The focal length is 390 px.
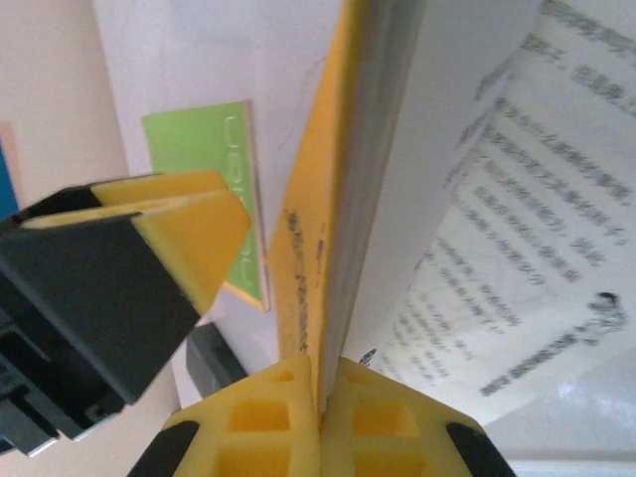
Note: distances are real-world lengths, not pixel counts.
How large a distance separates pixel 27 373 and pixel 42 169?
512 millimetres

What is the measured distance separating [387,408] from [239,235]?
7.9 centimetres

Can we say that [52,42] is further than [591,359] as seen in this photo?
Yes

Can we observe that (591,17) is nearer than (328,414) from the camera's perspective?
No

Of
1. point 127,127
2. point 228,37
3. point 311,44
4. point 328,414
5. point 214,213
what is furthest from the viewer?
point 127,127

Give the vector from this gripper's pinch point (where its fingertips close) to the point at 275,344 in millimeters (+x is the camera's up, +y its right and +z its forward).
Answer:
(-46, -32, 202)

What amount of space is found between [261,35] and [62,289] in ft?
0.60

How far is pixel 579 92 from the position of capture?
0.11 m

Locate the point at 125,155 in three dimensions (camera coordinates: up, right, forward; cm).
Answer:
(11.4, -26.0, 53.1)

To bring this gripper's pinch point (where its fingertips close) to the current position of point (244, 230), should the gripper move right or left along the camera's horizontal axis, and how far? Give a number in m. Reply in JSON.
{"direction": "left", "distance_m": 0.026}

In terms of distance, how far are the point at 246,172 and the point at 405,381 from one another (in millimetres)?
166

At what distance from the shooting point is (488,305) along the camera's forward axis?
0.14 m

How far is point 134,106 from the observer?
44.6 cm

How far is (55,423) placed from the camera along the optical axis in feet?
0.37

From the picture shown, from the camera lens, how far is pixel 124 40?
42.3cm

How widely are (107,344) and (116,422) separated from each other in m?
0.62

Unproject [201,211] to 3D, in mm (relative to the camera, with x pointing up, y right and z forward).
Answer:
(8, -35, 120)

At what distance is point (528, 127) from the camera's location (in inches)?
4.69

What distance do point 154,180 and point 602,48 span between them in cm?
18.2

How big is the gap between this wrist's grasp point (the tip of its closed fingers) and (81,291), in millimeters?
66

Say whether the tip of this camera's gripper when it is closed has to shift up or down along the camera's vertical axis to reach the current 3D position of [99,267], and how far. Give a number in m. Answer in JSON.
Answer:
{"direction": "up", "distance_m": 0.026}

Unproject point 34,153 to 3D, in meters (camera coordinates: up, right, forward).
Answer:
(0.112, -0.370, 0.508)

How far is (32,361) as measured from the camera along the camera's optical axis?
4.32 inches

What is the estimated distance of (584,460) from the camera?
13.2 cm

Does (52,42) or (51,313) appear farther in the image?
(52,42)

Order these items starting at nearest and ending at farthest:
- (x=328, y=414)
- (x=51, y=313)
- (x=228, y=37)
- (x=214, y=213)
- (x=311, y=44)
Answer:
(x=328, y=414) → (x=51, y=313) → (x=214, y=213) → (x=311, y=44) → (x=228, y=37)

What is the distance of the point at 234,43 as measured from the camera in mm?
248
